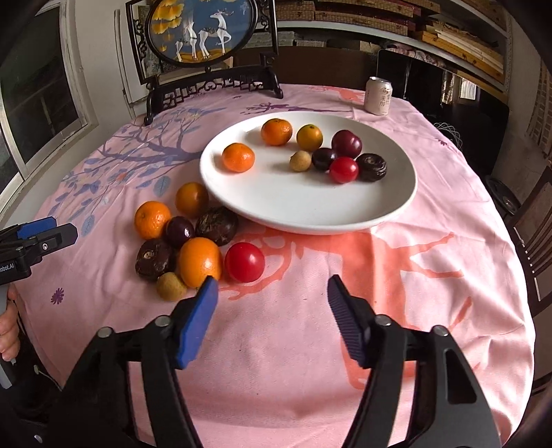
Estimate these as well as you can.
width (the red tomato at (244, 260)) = 3.0cm
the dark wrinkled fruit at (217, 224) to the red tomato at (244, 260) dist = 4.7cm
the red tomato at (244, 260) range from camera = 14.9cm
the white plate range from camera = 21.7cm
